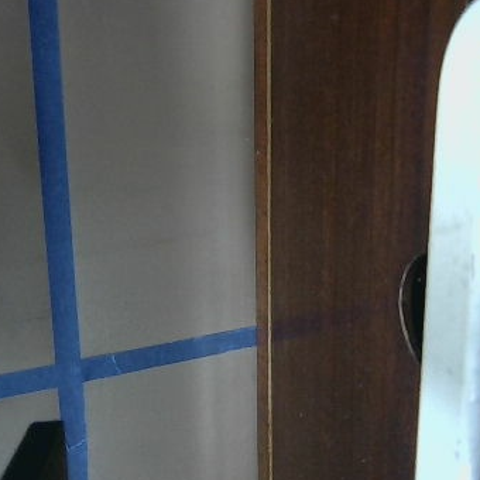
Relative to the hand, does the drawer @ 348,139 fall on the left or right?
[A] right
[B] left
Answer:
[A]
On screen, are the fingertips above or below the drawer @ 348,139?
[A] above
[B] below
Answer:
[B]
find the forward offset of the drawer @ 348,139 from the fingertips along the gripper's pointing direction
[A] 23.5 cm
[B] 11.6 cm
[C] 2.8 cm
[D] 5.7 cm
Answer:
[D]
